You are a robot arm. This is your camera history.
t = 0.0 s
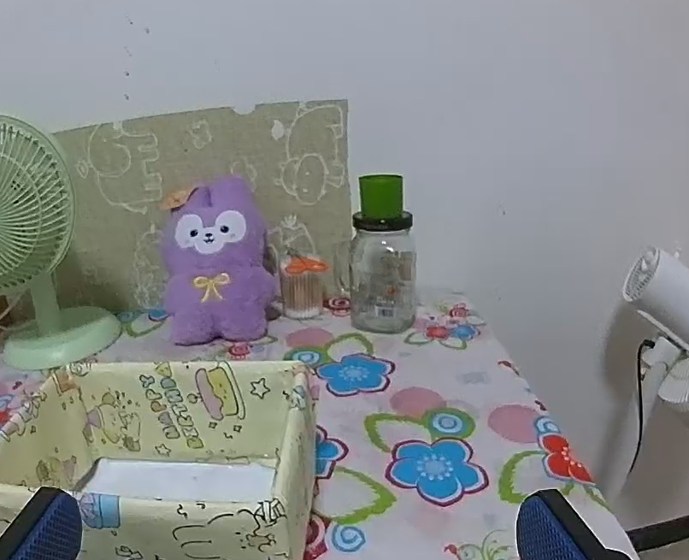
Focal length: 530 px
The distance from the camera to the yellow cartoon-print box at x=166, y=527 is 22 cm.
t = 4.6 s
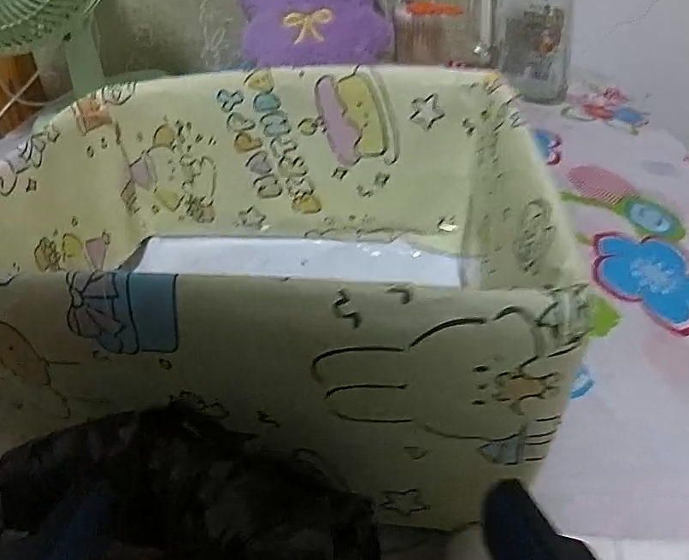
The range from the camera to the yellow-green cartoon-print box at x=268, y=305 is 10 cm.
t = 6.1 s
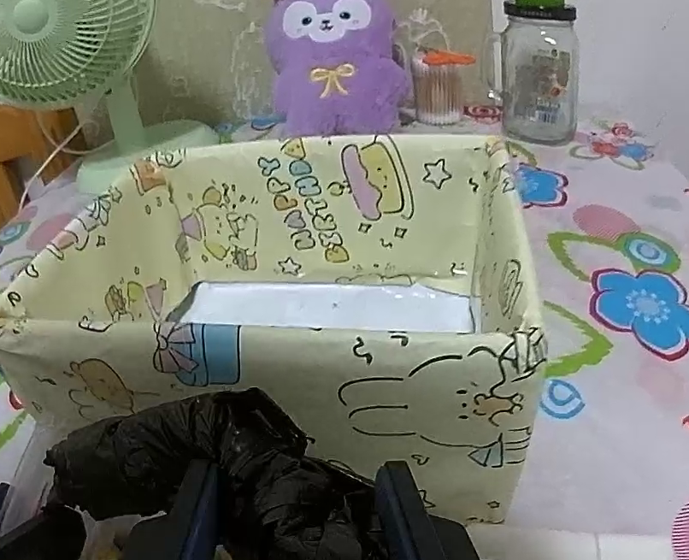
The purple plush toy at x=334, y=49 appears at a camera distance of 48 cm.
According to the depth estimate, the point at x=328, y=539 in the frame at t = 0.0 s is 32 cm from the camera.
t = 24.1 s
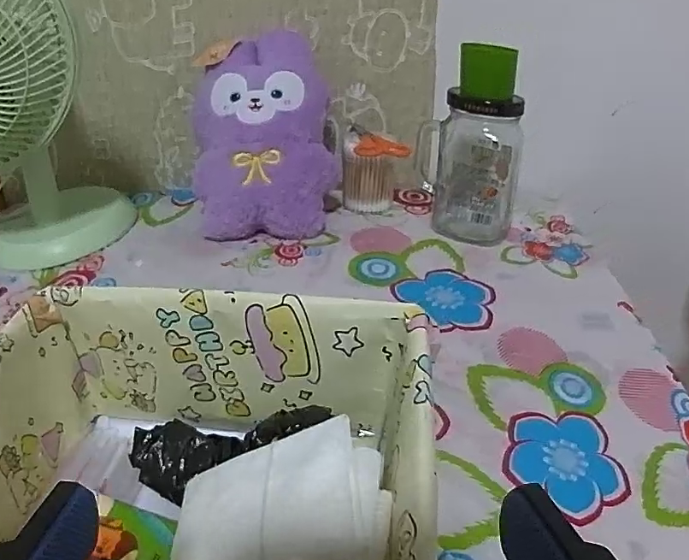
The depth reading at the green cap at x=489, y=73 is 42 cm.
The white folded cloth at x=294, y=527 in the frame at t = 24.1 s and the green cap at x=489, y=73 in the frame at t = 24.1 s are 40 cm apart.
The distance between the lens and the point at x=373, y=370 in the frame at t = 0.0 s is 54 cm.
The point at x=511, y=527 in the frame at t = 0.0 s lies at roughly 32 cm from the camera.
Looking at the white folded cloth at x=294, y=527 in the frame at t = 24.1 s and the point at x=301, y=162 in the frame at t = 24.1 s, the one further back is the point at x=301, y=162 in the frame at t = 24.1 s.
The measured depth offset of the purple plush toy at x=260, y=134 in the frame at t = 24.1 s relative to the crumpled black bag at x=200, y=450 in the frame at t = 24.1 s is 24 cm.
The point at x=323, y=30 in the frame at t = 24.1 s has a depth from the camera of 52 cm.
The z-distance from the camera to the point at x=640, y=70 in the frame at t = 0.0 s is 69 cm.
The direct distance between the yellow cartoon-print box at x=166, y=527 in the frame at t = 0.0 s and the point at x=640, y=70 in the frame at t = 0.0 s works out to 86 cm.
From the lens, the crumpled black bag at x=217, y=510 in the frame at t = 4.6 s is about 10 cm away.
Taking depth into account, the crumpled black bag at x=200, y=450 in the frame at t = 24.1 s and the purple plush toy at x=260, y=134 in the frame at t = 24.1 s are 32 cm apart.
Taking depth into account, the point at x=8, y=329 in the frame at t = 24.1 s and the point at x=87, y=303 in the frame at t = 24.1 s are 4 cm apart.
